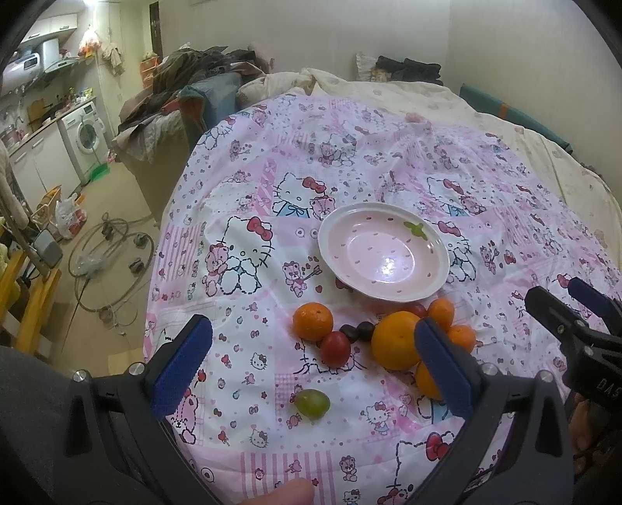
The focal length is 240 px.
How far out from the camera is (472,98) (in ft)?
3.409

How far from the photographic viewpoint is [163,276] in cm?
32.0

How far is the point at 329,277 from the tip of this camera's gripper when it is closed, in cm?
18.2

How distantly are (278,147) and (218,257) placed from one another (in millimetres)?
301

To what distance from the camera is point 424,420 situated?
0.177 m

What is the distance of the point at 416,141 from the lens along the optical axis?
1.894 feet

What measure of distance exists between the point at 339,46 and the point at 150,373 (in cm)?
178.5

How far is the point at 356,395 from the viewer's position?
208mm

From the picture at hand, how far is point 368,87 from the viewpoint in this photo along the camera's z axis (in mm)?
1111

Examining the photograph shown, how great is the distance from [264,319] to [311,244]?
135mm

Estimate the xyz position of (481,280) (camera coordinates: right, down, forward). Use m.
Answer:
(0.270, 0.050, 0.312)

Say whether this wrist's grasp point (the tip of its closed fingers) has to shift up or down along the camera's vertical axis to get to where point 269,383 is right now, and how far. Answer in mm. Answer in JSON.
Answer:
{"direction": "down", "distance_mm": 97}

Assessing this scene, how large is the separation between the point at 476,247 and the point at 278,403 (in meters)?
0.379

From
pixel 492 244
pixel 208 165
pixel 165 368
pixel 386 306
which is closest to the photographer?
pixel 165 368

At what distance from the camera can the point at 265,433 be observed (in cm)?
17.1

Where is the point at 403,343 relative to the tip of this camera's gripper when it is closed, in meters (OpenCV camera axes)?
(0.091, 0.059, 0.085)

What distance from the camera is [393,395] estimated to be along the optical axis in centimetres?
20.5

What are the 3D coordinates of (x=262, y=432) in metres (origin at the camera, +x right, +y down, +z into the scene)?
(-0.046, 0.170, 0.171)

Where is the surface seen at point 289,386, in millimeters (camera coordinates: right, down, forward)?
(-23, 136, 209)

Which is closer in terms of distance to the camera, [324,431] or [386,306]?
[324,431]

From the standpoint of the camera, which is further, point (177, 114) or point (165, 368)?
point (177, 114)

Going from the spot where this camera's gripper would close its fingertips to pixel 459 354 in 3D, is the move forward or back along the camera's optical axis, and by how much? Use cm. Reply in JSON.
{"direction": "back", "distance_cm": 5.9}

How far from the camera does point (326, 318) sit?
24.3 centimetres

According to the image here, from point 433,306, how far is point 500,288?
17.2cm

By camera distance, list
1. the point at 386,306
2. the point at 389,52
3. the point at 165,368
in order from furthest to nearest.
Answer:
the point at 389,52, the point at 386,306, the point at 165,368

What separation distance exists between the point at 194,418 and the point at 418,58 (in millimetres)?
2063

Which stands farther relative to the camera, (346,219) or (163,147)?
(163,147)
